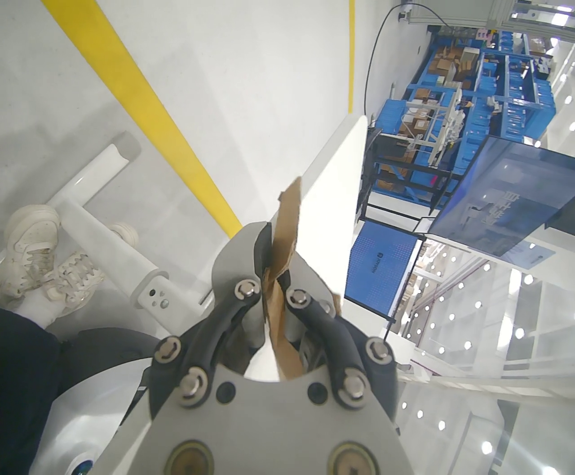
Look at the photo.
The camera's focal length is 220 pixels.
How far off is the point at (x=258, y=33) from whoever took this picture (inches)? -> Maybe 31 in.
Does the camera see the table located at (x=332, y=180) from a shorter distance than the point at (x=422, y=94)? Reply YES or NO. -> YES.
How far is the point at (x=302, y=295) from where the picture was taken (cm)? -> That's 9 cm.
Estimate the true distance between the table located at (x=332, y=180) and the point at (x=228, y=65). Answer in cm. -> 79 cm
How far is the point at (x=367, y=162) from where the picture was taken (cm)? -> Depth: 247 cm.
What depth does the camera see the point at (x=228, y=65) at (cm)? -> That's 73 cm.
